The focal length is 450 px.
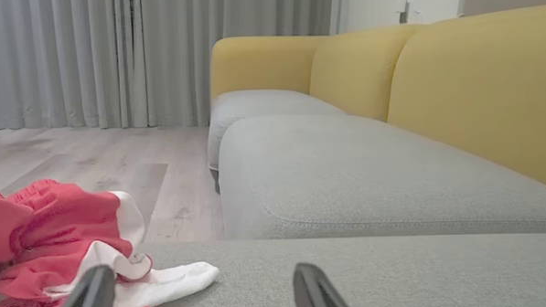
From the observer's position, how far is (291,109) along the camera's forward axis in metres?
1.892

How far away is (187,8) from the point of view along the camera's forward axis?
3.659 m

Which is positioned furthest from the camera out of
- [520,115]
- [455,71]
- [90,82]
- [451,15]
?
[90,82]

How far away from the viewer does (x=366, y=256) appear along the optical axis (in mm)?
436

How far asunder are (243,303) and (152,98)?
140.61 inches

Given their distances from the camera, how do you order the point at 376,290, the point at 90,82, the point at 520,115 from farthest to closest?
1. the point at 90,82
2. the point at 520,115
3. the point at 376,290

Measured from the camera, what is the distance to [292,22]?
3819 millimetres

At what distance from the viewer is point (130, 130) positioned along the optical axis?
3539mm

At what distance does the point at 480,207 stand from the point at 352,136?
479 millimetres

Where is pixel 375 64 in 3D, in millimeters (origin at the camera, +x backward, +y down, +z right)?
(-1927, -336, 389)

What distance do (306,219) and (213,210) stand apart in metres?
1.089

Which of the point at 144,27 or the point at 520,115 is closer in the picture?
the point at 520,115

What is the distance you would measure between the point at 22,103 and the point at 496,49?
3.476m

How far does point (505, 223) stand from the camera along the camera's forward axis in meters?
0.715

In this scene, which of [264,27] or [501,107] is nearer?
[501,107]

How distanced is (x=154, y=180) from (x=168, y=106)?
1.753 meters

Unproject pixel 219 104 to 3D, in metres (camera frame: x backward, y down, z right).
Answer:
(-2.316, -0.240, -0.270)

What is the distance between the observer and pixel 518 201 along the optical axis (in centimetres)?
76.1

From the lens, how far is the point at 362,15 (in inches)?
121.60

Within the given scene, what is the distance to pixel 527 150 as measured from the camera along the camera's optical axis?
1.022 m

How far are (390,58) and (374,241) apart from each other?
1435 mm

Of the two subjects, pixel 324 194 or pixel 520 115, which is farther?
pixel 520 115

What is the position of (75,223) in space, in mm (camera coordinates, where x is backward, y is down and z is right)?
(-294, 47, -137)
